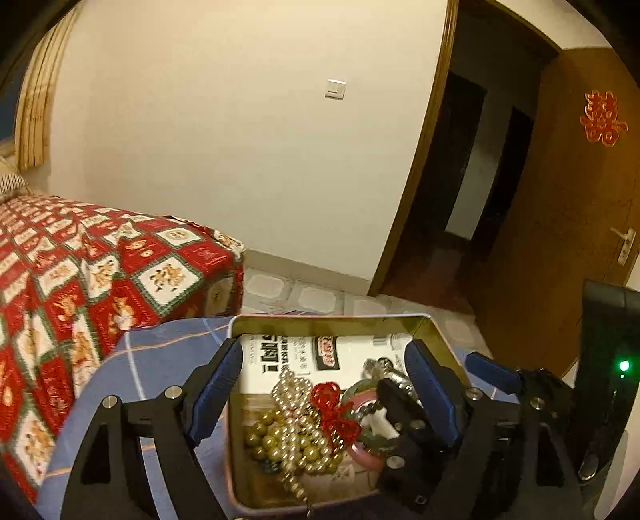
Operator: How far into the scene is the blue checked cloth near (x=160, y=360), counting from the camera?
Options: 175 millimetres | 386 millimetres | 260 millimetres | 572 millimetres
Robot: 175 millimetres
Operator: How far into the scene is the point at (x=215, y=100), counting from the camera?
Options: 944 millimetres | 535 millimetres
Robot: 944 millimetres
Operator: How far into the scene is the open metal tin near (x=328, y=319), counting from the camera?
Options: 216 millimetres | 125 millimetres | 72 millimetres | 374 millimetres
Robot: 216 millimetres
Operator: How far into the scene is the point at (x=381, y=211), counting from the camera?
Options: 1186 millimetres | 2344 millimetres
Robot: 1186 millimetres
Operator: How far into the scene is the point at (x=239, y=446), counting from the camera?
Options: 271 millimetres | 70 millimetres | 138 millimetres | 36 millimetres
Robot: 138 millimetres
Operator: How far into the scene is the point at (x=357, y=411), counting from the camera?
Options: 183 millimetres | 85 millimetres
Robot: 183 millimetres
